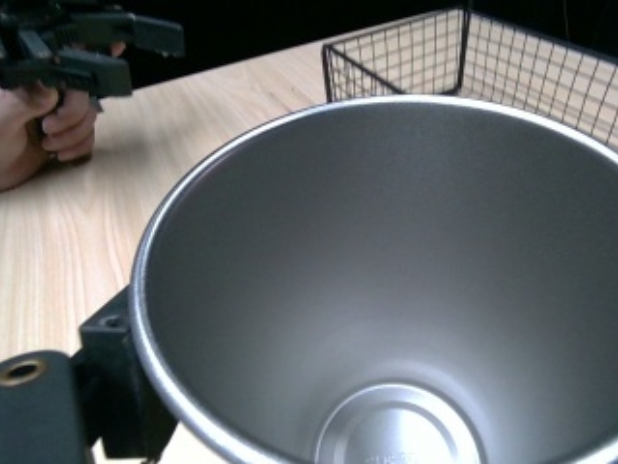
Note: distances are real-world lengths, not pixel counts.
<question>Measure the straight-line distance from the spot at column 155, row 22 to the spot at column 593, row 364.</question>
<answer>About 15.1 inches</answer>
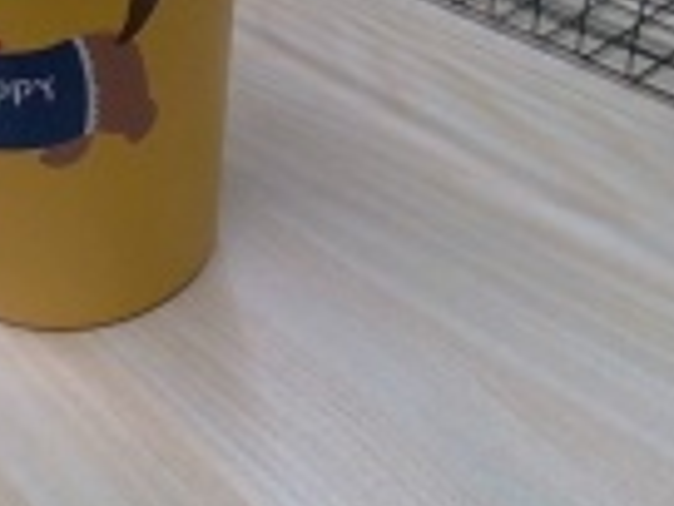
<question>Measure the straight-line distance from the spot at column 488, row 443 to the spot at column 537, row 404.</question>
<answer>About 0.5 inches</answer>
